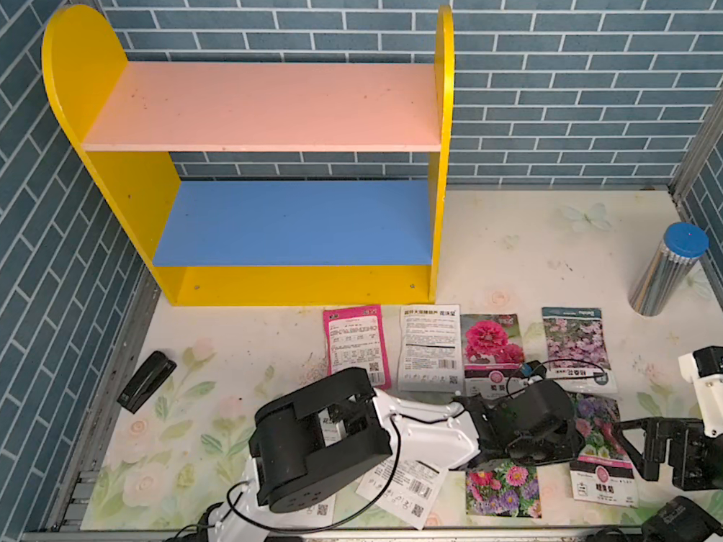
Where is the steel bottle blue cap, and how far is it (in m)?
(671, 261), 0.901 m
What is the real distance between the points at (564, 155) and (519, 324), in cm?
42.9
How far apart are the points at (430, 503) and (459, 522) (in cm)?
5.0
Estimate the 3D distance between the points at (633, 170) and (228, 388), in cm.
99.9
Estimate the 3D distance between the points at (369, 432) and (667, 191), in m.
1.05
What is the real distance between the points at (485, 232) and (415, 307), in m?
0.26
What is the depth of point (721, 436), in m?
0.55
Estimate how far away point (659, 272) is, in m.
0.94
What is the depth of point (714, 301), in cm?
105.1
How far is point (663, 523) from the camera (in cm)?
67.1
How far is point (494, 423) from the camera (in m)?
0.69
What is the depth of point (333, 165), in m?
1.24
